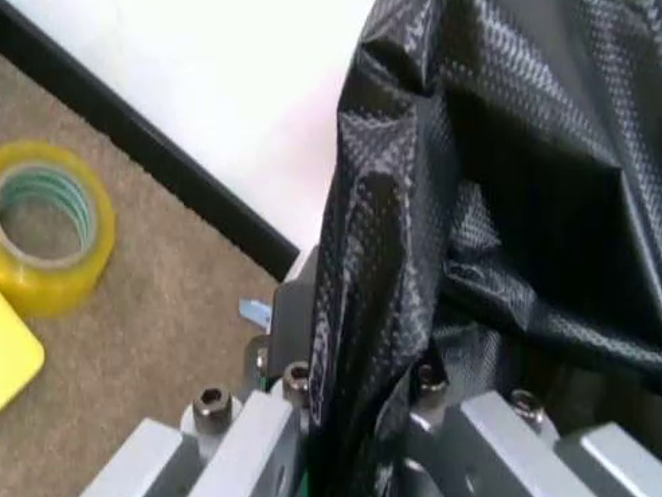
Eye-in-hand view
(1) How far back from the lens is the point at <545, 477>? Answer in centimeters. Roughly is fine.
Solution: roughly 7 cm
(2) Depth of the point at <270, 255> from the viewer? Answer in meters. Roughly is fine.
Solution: roughly 0.55 m
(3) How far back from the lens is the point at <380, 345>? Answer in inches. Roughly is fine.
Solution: roughly 4 in
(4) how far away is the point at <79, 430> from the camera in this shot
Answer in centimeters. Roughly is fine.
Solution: roughly 36 cm
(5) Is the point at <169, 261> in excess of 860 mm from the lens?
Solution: no
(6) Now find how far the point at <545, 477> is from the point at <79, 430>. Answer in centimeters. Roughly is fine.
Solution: roughly 40 cm
